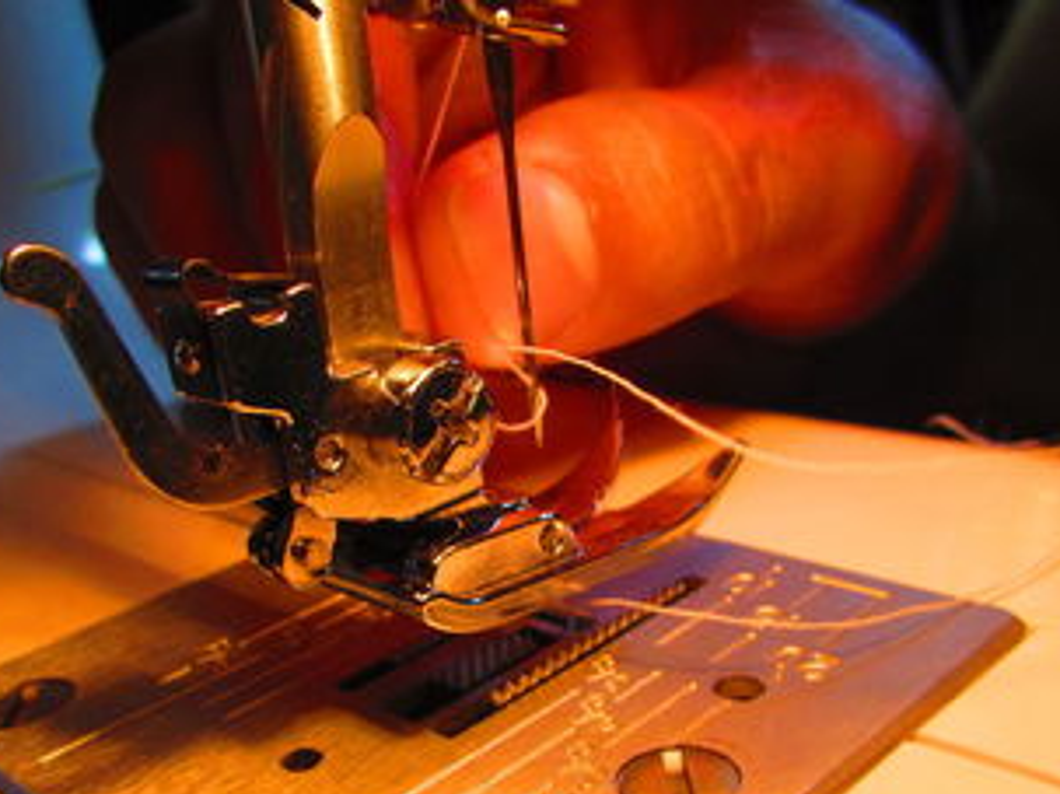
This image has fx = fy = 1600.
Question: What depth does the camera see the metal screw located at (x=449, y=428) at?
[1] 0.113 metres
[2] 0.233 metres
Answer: [1] 0.113 metres

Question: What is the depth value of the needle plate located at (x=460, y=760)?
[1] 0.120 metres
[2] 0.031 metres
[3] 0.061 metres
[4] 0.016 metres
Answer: [1] 0.120 metres

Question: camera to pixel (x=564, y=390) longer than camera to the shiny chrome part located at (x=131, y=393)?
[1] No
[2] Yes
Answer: [2] Yes

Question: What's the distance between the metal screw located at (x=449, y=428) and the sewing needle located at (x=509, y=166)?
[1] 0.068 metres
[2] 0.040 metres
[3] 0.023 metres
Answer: [3] 0.023 metres

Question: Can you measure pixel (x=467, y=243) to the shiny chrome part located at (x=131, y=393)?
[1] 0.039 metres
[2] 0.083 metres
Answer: [1] 0.039 metres

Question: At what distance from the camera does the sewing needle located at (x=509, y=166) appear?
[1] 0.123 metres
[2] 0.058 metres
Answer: [1] 0.123 metres

